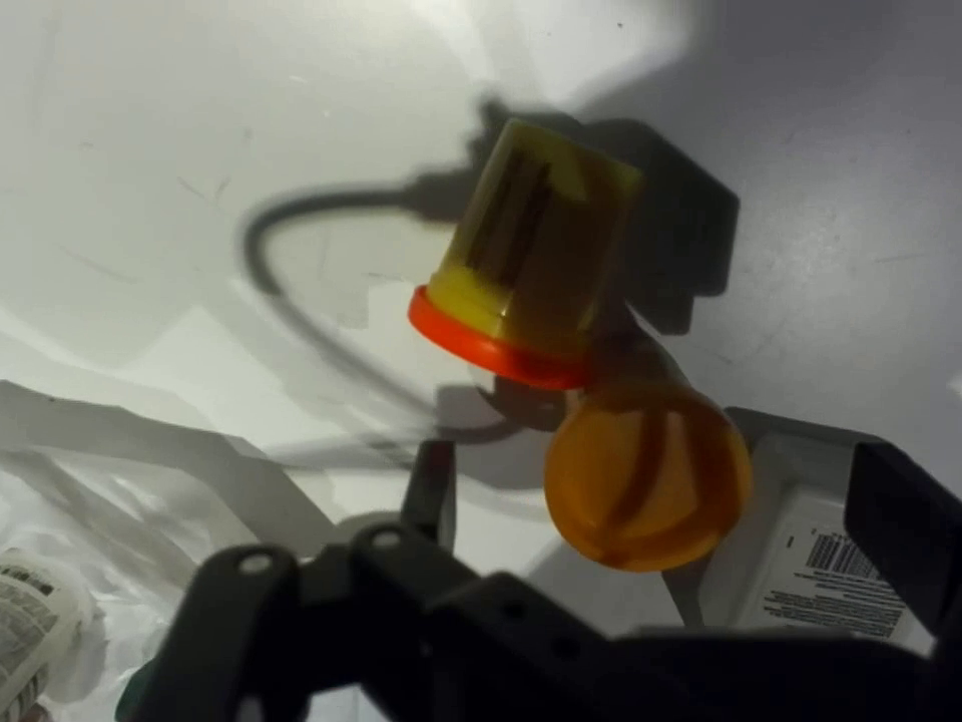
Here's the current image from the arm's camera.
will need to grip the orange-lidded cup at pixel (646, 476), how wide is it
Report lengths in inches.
About 2.1 inches.
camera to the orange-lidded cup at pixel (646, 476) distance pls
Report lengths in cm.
About 18.7 centimeters.
